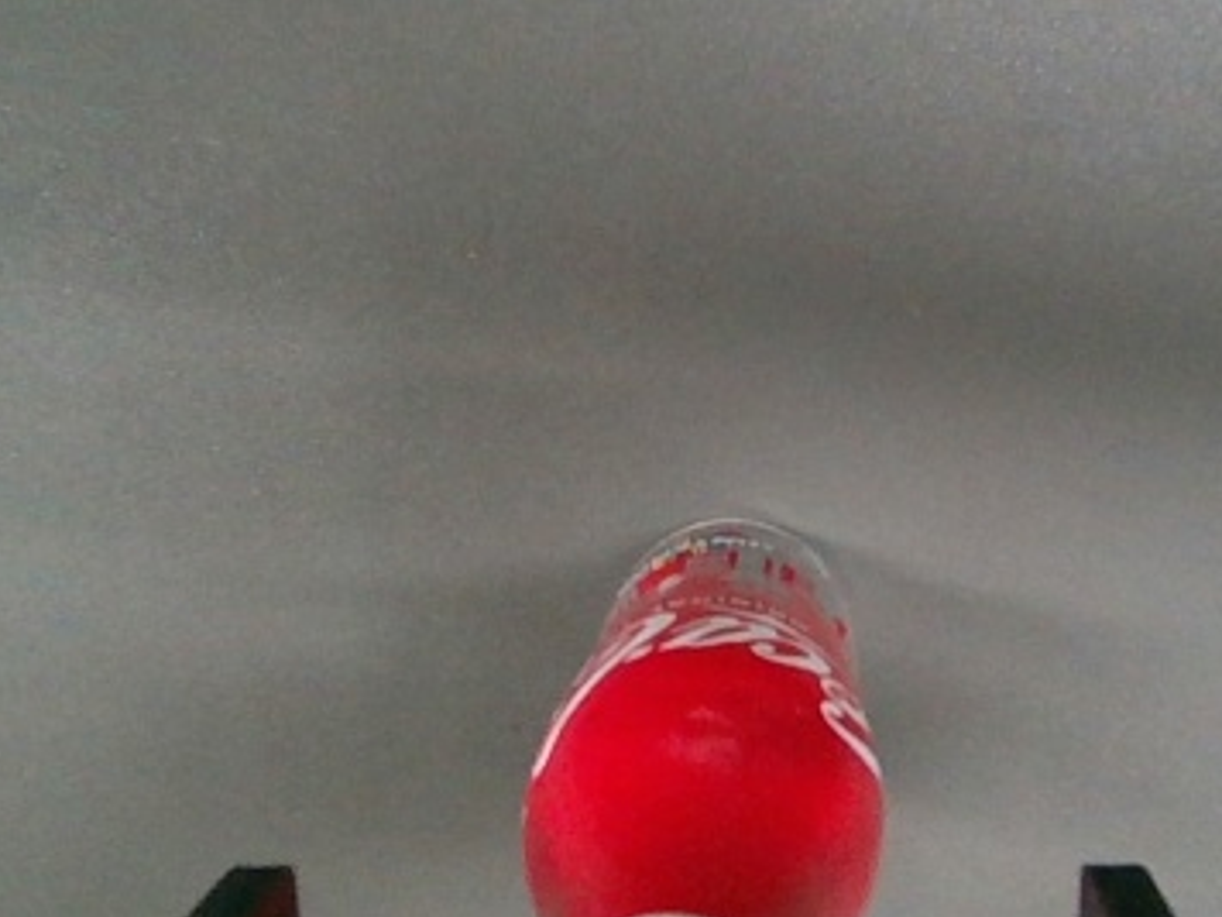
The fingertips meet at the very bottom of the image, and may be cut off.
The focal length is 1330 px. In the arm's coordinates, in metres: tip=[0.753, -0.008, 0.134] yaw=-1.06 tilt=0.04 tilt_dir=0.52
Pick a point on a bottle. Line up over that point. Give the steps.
Bottle: at (698, 829)
Going straight down, the gripper lands at: (674, 891)
Offset right in the picture ≈ 0.003 m
Offset up in the picture ≈ 0.007 m
Picture right, in the arm's axes = (cos(yaw), sin(yaw)) = (cos(-1.06), sin(-1.06)) = (0.489, -0.872)
Picture up, in the arm's axes = (-sin(yaw), cos(yaw)) = (0.872, 0.489)
Move = offset right * picture right + offset up * picture up = 0.003 * (0.489, -0.872) + 0.007 * (0.872, 0.489) = (0.008, 0.001) m
Target = tip + move = (0.753, -0.008) + (0.008, 0.001) = (0.761, -0.007) m
Distance to move = sqrt(0.008^2 + 0.001^2) = 0.008 m
Already lined up (within 0.02 m)? 0.008 < 0.02, so yes
